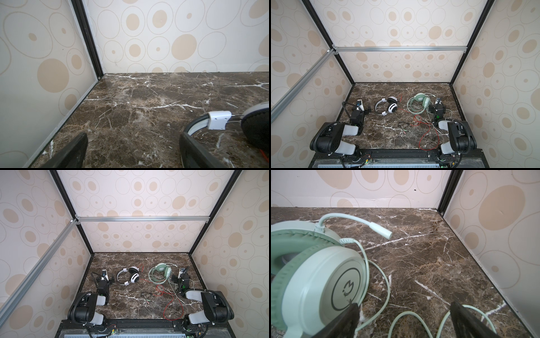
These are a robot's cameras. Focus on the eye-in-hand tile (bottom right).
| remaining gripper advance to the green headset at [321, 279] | 1.0 centimeters |
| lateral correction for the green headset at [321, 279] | left |
